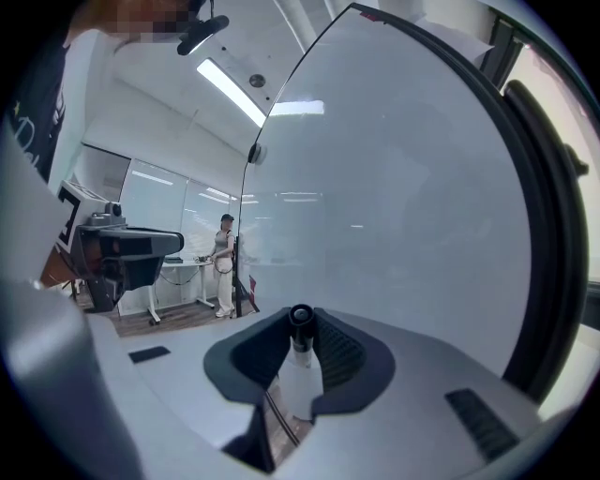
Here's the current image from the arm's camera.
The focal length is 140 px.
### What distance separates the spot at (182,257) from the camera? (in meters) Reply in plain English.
In camera coordinates, the spot at (182,257) has a depth of 2.16 m.

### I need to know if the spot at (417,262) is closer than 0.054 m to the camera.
No.

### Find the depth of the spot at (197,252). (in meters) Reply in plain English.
Along the camera's viewing axis, the spot at (197,252) is 2.44 m out.

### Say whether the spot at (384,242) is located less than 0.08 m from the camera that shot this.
No.

